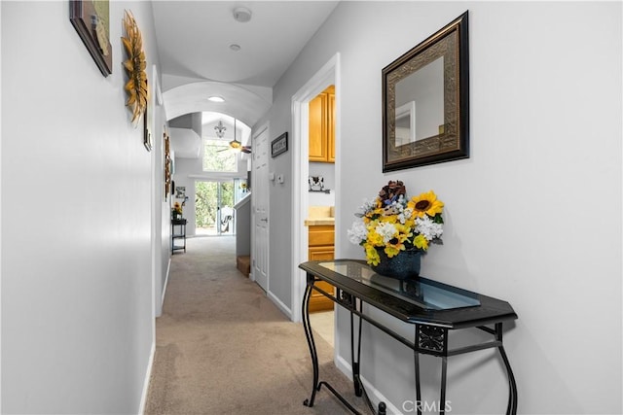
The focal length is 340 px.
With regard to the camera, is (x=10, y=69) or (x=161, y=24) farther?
(x=161, y=24)

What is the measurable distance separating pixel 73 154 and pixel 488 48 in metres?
1.34

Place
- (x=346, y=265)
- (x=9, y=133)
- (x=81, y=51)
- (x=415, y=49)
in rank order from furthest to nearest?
(x=346, y=265), (x=415, y=49), (x=81, y=51), (x=9, y=133)

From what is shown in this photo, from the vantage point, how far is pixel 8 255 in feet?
1.57

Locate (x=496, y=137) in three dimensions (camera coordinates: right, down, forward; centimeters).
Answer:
(65, -25, 121)

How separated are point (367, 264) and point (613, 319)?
3.54 feet

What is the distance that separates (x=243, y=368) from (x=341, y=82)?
6.71 ft

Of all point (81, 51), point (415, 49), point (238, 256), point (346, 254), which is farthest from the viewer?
point (238, 256)

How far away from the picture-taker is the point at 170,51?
3.02m

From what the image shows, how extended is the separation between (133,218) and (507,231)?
60.3 inches

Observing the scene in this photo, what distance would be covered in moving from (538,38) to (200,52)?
8.93ft

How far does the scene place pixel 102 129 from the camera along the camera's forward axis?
0.98m

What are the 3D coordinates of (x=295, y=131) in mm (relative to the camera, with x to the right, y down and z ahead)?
(-148, -701, 3162)

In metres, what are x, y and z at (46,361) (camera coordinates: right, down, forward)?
(-0.47, 0.27, 0.61)

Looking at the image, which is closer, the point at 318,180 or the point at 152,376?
the point at 152,376

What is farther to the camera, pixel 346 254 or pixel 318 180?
pixel 318 180

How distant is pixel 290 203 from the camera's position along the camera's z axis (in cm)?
327

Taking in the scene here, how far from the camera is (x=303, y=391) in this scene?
205cm

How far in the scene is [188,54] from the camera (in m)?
3.06

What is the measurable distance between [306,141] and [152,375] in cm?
216

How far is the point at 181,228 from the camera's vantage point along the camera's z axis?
31.1ft

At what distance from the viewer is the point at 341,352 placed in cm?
234

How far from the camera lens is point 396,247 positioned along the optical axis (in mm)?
1413
